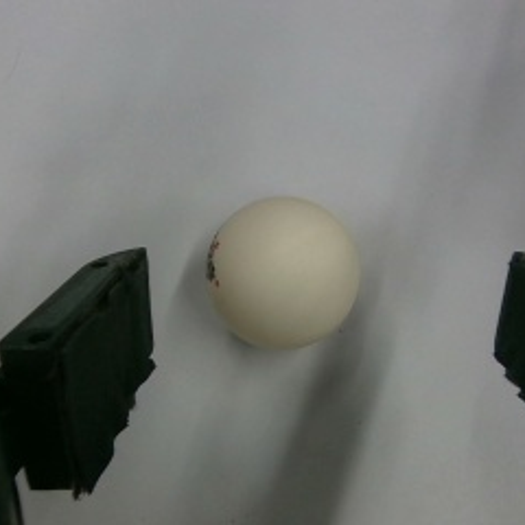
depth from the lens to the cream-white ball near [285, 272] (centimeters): 11
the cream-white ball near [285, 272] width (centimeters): 4
